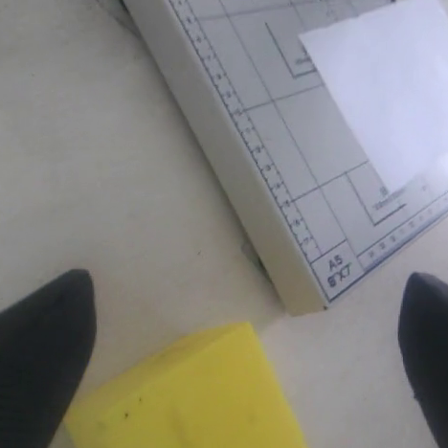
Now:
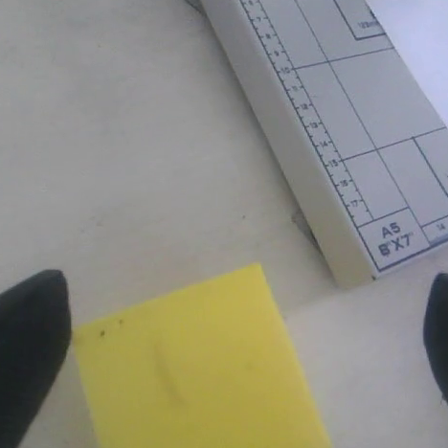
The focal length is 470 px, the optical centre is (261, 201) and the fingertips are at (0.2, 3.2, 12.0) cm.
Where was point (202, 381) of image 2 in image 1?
[219, 441]
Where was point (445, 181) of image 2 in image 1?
[371, 211]
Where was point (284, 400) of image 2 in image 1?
[287, 442]
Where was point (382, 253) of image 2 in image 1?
[330, 284]
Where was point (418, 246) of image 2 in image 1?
[356, 274]
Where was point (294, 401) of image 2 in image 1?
[295, 441]
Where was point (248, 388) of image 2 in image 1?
[256, 438]
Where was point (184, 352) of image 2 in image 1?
[200, 418]
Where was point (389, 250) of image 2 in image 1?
[335, 281]
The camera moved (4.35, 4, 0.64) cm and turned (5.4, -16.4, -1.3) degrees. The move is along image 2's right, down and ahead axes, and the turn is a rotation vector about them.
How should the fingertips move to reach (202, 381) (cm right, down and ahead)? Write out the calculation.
Match in image 1: (219, 441)
Lens distortion: small
With the camera's turn undone = (219, 441) rotated by (-5.4, 16.4, 1.3) degrees = (350, 505)
Parallax in x = 350 − 202 = 148 px
Pixels from centre = 350 − 261 = 89 px
Depth = (focal length × move right − pixels from centre × move ahead) ÷ parallax = (470 × 4.35 − 89 × 0.64) ÷ 148 = (2044.5 − 56.96) ÷ 148 = 1987.54 ÷ 148 = 13.4 cm
Right of the camera = (x − centre x) × depth ÷ focal length = (202 − 261) × 13.4 ÷ 470 = -1.7 cm
Down from the camera = (y − centre y) × depth ÷ focal length = (381 − 201) × 13.4 ÷ 470 = 5.1 cm
Offset = (right, down, depth) − fingertips = (-1.7, 5.1, 13.4) − (0.2, 3.2, 12.0) = (-1.9, 1.9, 1.4) cm
Between the fingers? no
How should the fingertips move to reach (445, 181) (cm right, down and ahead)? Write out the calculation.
Match in image 1: (371, 211)
Lens distortion: small
With the camera's turn undone = (371, 211) rotated by (-5.4, 16.4, 1.3) degrees = (528, 264)
Parallax in x = 528 − 445 = 83 px
Pixels from centre = 528 − 261 = 267 px
Depth = (focal length × move right − pixels from centre × move ahead) ÷ parallax = (470 × 4.35 − 267 × 0.64) ÷ 83 = (2044.5 − 170.88) ÷ 83 = 1873.62 ÷ 83 = 22.6 cm
Right of the camera = (x − centre x) × depth ÷ focal length = (445 − 261) × 22.6 ÷ 470 = 8.8 cm
Down from the camera = (y − centre y) × depth ÷ focal length = (181 − 201) × 22.6 ÷ 470 = -1.0 cm
Offset = (right, down, depth) − fingertips = (8.8, -1.0, 22.6) − (0.2, 3.2, 12.0) = (8.6, -4.2, 10.6) cm
Between the fingers? no
